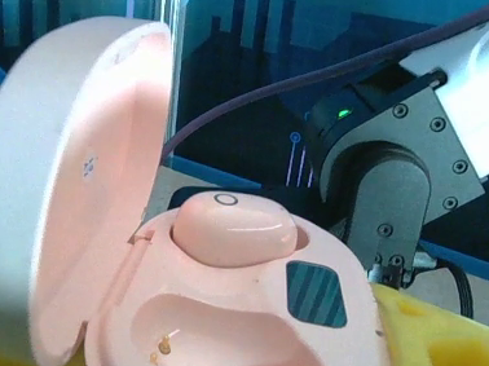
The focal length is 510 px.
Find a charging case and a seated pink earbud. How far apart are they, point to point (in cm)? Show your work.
Charging case: pixel (199, 355), depth ≈ 6.3 cm
Seated pink earbud: pixel (225, 229), depth ≈ 7.9 cm
Difference in the image plane ≈ 1.3 cm
Depth difference = 7.9 - 6.3 = 1.6 cm
Distance = √(difference in the image plane² + depth difference²) = √(1.3² + 1.6²) = 2.1 cm
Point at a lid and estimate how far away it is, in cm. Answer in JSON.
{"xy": [32, 258], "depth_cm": 4.3}
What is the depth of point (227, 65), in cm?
83.5
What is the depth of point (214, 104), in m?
0.866
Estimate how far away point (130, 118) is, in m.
0.087
